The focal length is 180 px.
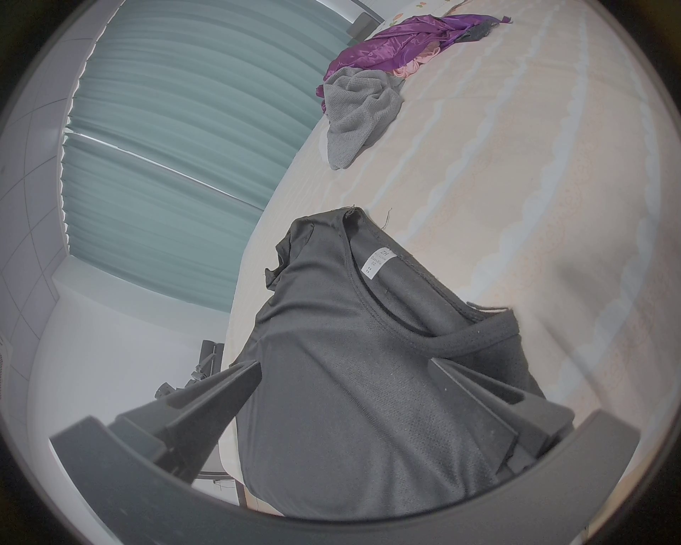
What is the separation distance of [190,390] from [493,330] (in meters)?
0.14

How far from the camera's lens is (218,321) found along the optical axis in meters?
2.21

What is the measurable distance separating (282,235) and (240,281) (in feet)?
2.18

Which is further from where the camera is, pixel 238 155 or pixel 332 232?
pixel 238 155

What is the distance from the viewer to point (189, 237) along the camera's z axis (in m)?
1.49

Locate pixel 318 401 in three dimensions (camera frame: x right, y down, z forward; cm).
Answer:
(-2.2, 13.4, 16.8)

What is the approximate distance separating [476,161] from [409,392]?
19.0cm

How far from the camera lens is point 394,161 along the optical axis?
210 millimetres

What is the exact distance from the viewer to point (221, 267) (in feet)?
5.98

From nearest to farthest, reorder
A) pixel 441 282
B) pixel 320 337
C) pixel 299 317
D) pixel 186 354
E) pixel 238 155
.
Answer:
pixel 441 282, pixel 320 337, pixel 299 317, pixel 238 155, pixel 186 354

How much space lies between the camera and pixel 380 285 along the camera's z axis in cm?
16.1

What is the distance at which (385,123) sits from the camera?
247 millimetres

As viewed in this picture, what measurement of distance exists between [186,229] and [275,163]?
3.528ft

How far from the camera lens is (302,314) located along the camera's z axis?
0.25m

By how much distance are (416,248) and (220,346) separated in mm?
2580

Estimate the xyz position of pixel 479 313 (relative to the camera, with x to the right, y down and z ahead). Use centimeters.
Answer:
(8.4, 2.4, 9.3)

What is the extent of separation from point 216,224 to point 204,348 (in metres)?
1.50

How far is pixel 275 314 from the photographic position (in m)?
0.33

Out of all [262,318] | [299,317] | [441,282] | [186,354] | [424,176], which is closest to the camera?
[441,282]

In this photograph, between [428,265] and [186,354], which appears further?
[186,354]

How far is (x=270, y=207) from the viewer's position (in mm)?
1047

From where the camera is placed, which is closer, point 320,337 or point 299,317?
point 320,337

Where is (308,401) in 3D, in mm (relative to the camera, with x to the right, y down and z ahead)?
(-36, 144, 180)
